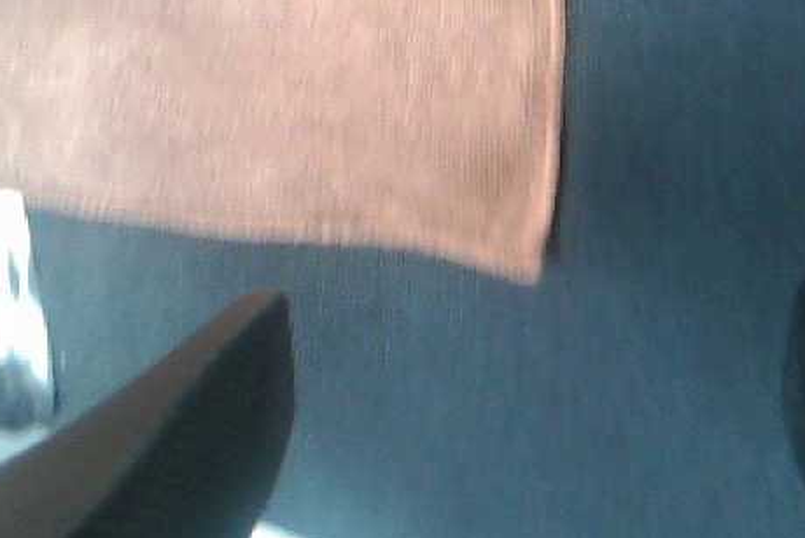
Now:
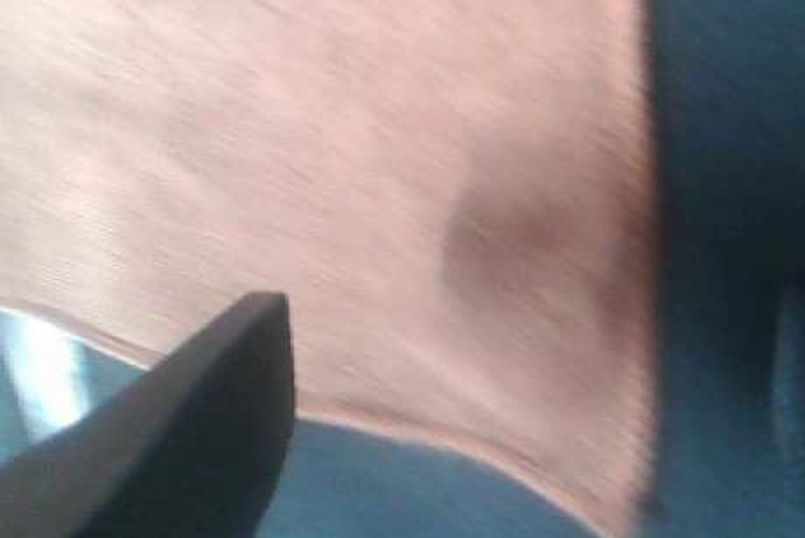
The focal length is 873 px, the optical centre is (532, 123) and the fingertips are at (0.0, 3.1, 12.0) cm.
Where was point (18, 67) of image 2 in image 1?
out of view
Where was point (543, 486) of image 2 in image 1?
[470, 252]
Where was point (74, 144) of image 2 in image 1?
[66, 20]
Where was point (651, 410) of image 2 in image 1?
[555, 175]
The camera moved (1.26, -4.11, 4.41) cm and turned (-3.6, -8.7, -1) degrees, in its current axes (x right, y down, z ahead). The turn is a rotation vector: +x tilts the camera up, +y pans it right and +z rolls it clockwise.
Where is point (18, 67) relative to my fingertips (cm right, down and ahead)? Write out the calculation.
Match in image 1: out of view, so can't triangulate
Depth ~ 17.0 cm
Right of the camera = (x - centre x) * depth / focal length = (18 - 532) * 17.0 / 873 = -10.0 cm
Down from the camera = (y - centre y) * depth / focal length = (67 - 123) * 17.0 / 873 = -1.1 cm
Offset = (right, down, depth) - fingertips = (-10.0, -1.1, 17.0) - (0.0, 3.1, 12.0) = (-10.0, -4.2, 5.0) cm
Would the fingertips close on that exact spot? no
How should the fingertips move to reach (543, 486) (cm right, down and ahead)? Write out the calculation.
Match in image 1: (470, 252)
Lens distortion: small
Without the rotation = (470, 252) rotated by (3.6, 8.7, 1) degrees = (601, 196)
Parallax in y = 196 - 486 = -290 px
Pixels from centre = 196 - 123 = 73 px
Depth = (focal length * move down - pixels from centre * move ahead) / parallax = (873 * (-4.11) - 73 * 4.41) / (-290) = (-3588.03 - 321.93) / (-290) = -3909.96 / (-290) = 13.5 cm
Right of the camera = (x - centre x) * depth / focal length = (543 - 532) * 13.5 / 873 = 0.2 cm
Down from the camera = (y - centre y) * depth / focal length = (486 - 123) * 13.5 / 873 = 5.6 cm
Offset = (right, down, depth) - fingertips = (0.2, 5.6, 13.5) - (0.0, 3.1, 12.0) = (0.2, 2.5, 1.5) cm
Would the fingertips close on that exact spot? no
